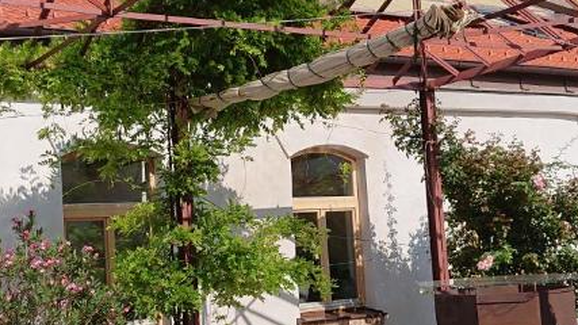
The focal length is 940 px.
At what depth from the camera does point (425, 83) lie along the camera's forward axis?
29.7 feet

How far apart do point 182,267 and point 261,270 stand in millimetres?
673

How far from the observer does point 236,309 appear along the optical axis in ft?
30.4

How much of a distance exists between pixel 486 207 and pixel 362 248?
4.68 ft

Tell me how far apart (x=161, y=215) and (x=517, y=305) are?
311 cm

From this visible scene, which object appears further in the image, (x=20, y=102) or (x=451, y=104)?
(x=451, y=104)

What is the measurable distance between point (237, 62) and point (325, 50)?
906mm

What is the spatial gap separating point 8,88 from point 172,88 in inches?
53.6

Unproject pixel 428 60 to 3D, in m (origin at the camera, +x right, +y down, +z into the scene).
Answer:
(1.50, -1.10, 10.32)

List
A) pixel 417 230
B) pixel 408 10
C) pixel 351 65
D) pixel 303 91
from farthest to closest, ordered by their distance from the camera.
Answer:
1. pixel 408 10
2. pixel 417 230
3. pixel 303 91
4. pixel 351 65

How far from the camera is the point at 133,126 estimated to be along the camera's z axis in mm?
8472

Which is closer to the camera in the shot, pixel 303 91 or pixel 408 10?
pixel 303 91

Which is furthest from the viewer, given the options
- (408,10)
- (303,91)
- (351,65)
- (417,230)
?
(408,10)

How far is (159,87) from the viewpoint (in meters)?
7.71

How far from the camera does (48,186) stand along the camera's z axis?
8.47 m

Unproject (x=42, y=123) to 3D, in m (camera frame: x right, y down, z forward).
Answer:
(-2.25, -0.35, 8.51)

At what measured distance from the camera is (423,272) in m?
10.9

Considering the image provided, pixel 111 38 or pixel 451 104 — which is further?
pixel 451 104

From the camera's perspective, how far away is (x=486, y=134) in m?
11.5

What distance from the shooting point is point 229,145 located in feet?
27.0

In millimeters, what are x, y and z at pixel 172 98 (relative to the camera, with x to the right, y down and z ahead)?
(-995, -547, 8004)

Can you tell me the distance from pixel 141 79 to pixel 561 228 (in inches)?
193

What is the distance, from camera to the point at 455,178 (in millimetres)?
10270
